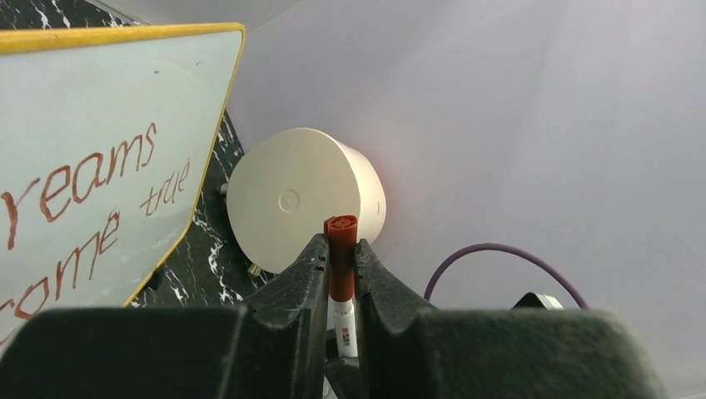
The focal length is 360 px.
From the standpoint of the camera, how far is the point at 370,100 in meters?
0.760

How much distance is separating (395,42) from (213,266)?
56.1 cm

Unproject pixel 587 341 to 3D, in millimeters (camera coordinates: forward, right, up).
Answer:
(33, 22, -13)

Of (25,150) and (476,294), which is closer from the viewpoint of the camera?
(25,150)

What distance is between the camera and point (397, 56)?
2.431ft

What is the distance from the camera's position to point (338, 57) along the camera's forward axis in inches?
30.58

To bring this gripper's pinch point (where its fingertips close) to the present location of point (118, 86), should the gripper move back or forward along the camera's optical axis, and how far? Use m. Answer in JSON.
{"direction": "forward", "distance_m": 0.042}

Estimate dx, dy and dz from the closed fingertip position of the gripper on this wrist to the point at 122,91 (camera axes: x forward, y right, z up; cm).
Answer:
(4.7, -12.1, 8.0)

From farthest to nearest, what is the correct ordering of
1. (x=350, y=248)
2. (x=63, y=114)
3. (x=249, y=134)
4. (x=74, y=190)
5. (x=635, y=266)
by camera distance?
(x=249, y=134), (x=635, y=266), (x=74, y=190), (x=63, y=114), (x=350, y=248)

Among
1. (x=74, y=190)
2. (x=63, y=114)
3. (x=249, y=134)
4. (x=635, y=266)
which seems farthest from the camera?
(x=249, y=134)

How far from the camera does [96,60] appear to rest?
0.541 feet

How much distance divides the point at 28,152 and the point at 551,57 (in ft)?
2.476

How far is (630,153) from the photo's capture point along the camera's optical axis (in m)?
0.615

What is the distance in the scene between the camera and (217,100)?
373 mm

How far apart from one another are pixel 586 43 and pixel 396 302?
75.2cm

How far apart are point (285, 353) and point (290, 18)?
2.866ft

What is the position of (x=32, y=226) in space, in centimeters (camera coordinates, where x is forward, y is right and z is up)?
(17.0, -15.1, -1.1)

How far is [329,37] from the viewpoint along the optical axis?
2.562ft

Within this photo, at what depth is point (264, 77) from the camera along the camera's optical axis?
0.826m

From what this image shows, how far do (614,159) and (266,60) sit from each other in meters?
0.728

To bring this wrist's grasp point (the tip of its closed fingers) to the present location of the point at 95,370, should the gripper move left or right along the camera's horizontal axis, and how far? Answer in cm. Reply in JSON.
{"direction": "left", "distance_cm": 2.0}

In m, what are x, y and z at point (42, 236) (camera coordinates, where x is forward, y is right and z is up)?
(0.182, -0.156, -0.017)

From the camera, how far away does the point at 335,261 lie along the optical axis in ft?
0.461

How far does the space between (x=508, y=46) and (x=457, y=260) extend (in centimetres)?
41.9

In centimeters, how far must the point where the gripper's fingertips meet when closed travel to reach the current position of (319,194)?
41.3

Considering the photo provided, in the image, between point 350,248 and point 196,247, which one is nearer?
point 350,248

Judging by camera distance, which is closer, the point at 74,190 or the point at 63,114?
the point at 63,114
